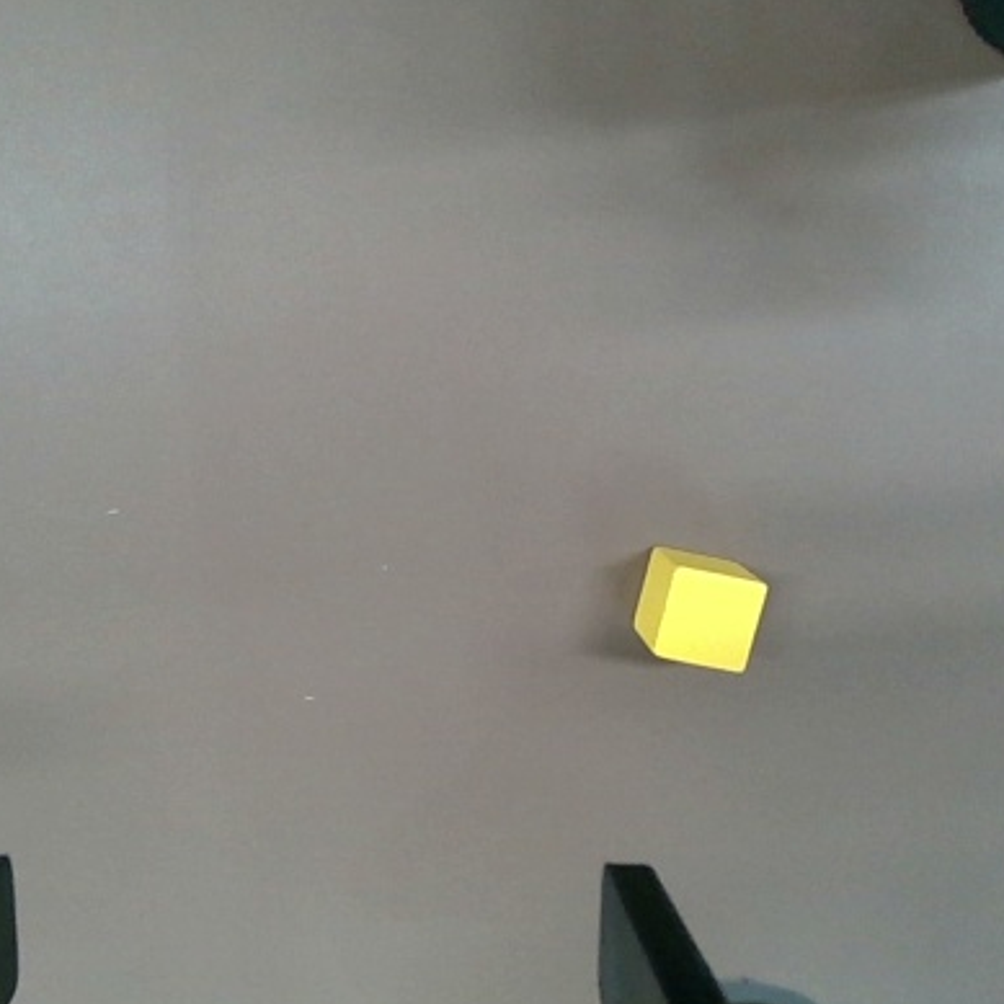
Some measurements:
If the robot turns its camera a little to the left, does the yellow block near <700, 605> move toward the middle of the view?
No
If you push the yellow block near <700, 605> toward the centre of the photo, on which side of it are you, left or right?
Right
